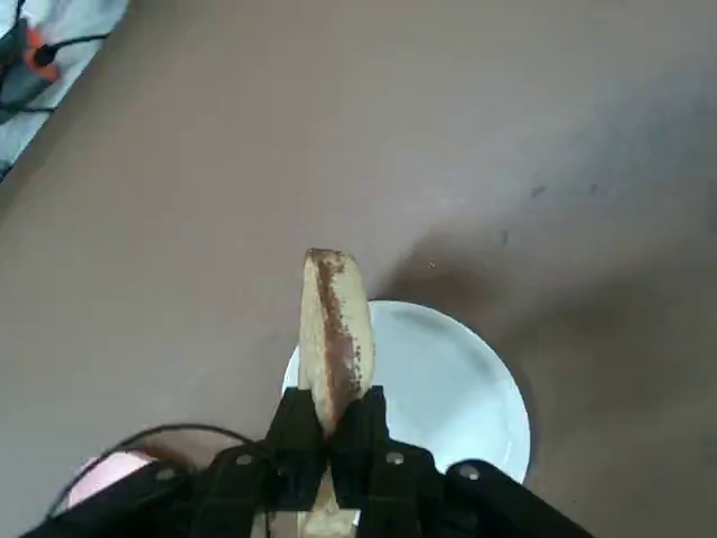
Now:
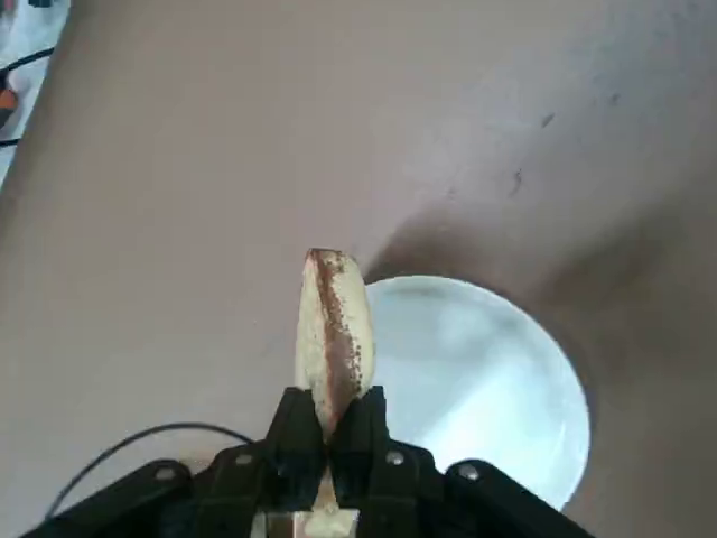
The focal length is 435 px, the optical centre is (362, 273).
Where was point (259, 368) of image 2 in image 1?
[246, 360]
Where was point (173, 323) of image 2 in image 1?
[171, 306]
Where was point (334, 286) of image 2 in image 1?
moved
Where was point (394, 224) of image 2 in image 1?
[393, 254]
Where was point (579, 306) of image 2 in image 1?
[539, 352]
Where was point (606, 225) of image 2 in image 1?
[572, 288]
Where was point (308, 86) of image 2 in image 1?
[338, 120]
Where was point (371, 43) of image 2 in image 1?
[400, 95]
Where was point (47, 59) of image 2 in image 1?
[98, 44]
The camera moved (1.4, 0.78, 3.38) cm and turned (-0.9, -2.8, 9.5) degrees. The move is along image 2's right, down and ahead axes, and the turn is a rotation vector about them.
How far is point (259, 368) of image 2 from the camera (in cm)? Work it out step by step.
Match in image 1: (246, 360)
Lens distortion: small
Corrected for the turn = (246, 360) rotated by (0.9, 2.8, -9.5) degrees = (284, 368)
Shift in x = 284 - 259 = 25 px
Pixels from centre = 284 - 362 = -78 px
Depth = (focal length * move right - pixels from centre * move ahead) / shift = (435 * 1.4 - (-78) * 3.38) / 25 = (609 - (-263.64)) / 25 = 872.64 / 25 = 34.9 cm
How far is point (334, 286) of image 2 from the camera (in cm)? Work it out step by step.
Match in image 1: it moved, so can't triangulate
Estimated depth ~ 13.6 cm
